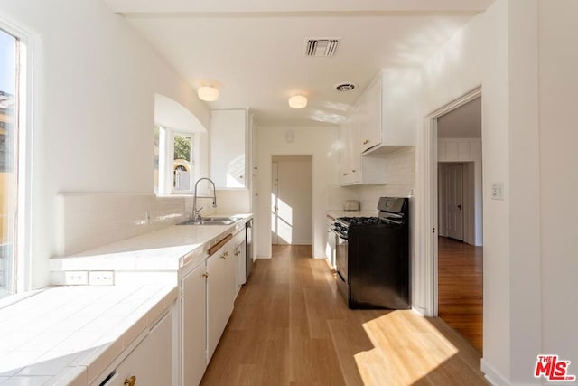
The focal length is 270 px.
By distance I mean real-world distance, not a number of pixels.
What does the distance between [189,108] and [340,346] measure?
9.58ft

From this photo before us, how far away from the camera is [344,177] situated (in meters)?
4.57

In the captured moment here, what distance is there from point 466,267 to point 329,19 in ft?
14.9

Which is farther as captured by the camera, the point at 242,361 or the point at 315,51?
the point at 315,51

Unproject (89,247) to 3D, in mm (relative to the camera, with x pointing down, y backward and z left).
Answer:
(304, -1516, 1116)

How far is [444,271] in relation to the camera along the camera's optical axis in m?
4.35

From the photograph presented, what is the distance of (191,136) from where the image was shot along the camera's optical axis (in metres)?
3.94

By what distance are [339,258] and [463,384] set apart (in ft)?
5.91

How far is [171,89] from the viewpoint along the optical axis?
2703 mm

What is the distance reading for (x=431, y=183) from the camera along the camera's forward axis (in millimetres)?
2660

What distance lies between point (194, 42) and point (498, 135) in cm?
237

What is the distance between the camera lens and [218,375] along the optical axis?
5.98 feet

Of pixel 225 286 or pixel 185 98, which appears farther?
pixel 185 98

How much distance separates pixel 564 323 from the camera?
5.21 ft

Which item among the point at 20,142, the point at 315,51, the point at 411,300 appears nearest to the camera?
the point at 20,142

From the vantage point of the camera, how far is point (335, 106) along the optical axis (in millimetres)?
3951

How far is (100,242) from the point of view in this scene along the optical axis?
159 centimetres

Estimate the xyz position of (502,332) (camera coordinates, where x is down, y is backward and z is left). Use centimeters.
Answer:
(85, -166, -131)

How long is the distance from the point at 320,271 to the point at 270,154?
7.57ft

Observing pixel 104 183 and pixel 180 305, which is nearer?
pixel 180 305

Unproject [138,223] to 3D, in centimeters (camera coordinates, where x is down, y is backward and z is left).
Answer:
(23, -202, 112)

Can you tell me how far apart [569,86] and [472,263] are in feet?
13.5

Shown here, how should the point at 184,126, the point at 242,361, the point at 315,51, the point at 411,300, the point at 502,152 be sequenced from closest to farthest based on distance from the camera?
the point at 502,152 < the point at 242,361 < the point at 315,51 < the point at 411,300 < the point at 184,126
